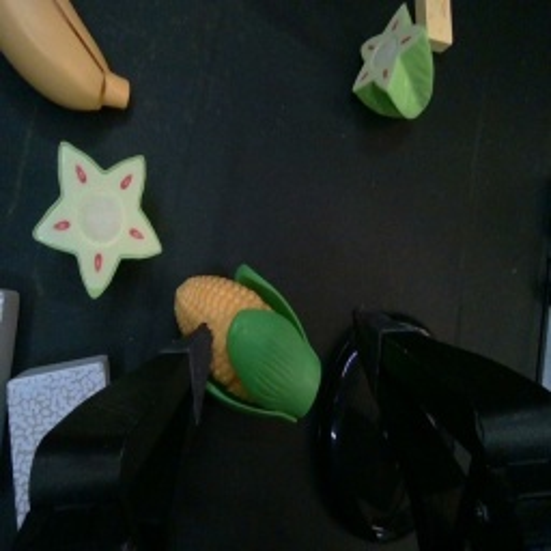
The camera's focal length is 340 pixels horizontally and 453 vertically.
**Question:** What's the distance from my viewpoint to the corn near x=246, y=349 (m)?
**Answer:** Approximately 0.151 m

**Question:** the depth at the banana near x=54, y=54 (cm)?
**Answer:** Approximately 13.9 cm

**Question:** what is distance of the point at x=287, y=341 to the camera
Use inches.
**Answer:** Approximately 6.4 in

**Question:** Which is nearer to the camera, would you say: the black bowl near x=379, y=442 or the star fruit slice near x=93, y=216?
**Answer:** The star fruit slice

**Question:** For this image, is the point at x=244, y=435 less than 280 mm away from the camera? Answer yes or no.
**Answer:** Yes

